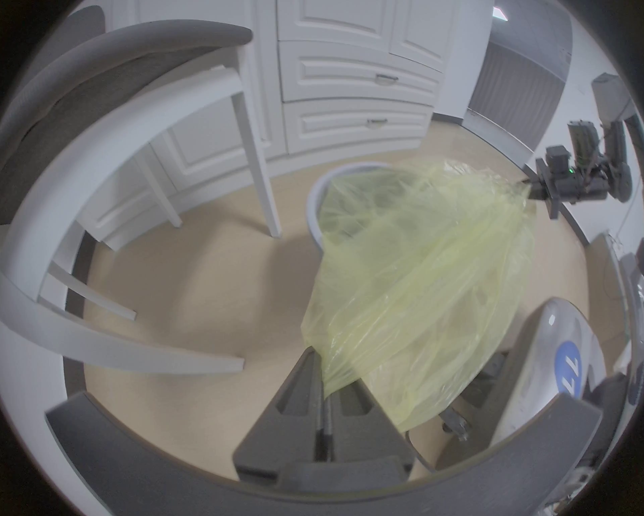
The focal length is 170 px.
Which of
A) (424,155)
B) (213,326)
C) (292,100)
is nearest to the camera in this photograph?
(213,326)

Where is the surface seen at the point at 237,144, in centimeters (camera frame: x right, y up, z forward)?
(-26.2, 35.2, 45.2)

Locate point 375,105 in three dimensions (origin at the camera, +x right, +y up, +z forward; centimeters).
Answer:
(20.9, 59.6, 53.1)

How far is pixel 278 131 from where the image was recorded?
481 millimetres

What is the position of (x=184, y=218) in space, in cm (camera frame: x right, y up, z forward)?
(-48.6, 14.1, 51.0)

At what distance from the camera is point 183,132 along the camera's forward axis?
334mm

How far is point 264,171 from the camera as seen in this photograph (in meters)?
0.307

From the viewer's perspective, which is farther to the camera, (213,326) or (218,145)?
(218,145)

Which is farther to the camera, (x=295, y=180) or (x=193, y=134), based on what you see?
(x=295, y=180)

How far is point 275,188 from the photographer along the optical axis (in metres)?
0.586

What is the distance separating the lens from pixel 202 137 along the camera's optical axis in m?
0.376

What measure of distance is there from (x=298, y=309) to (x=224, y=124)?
54.3 centimetres

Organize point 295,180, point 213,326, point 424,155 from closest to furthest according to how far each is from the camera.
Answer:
point 213,326, point 295,180, point 424,155

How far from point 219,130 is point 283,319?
21.33 inches

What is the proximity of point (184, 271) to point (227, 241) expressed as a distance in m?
0.151

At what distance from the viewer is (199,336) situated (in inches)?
12.75

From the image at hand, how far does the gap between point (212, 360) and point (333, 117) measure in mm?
749

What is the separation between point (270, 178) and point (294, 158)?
0.118 metres

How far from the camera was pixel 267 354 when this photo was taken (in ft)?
1.042

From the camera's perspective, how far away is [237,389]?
27.6 cm

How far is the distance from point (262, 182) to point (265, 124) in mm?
295

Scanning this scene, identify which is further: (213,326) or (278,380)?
(213,326)

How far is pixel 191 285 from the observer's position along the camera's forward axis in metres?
0.387
